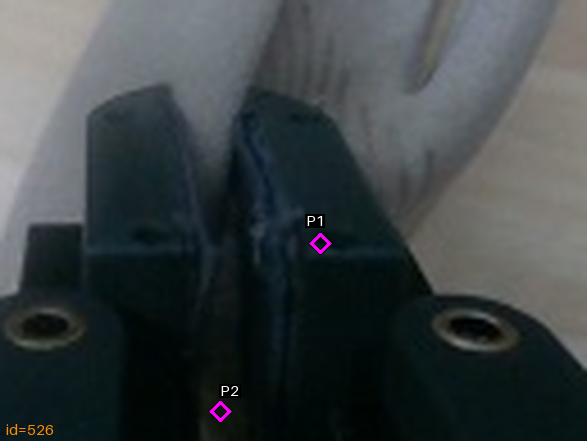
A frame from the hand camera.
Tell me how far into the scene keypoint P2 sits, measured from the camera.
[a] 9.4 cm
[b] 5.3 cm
[a] 9.4 cm
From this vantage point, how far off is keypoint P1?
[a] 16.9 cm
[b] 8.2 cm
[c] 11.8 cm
[b] 8.2 cm
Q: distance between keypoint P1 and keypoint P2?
2.2 cm.
